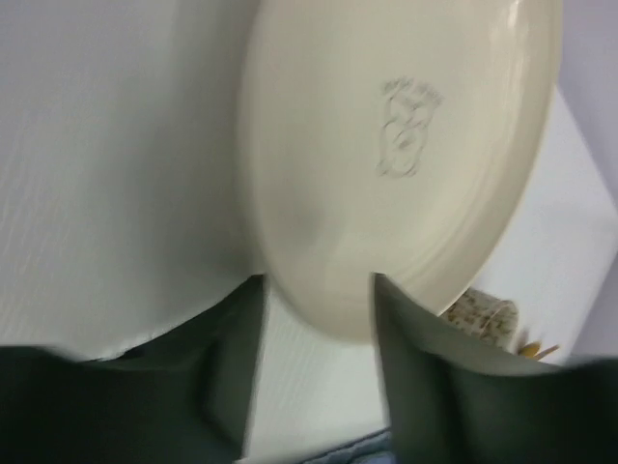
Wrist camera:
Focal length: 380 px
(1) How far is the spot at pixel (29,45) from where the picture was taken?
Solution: The depth is 8.6 cm.
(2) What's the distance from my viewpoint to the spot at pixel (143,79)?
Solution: Maybe 10.3 cm.
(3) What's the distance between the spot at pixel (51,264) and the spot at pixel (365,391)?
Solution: About 18.8 cm apart.
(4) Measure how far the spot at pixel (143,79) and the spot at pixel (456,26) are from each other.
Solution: approx 13.8 cm
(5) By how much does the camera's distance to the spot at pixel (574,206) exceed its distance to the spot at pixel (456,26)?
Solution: The spot at pixel (574,206) is 20.5 cm farther back.
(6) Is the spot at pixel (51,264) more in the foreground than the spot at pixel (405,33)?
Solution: Yes.
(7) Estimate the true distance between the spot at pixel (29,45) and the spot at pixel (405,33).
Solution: Estimated: 12.6 cm.
